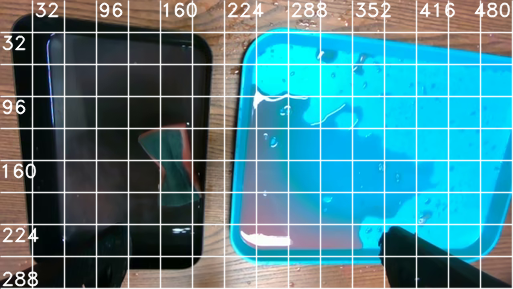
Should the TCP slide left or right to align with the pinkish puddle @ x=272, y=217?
right
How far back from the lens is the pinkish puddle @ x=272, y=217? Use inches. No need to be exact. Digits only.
14
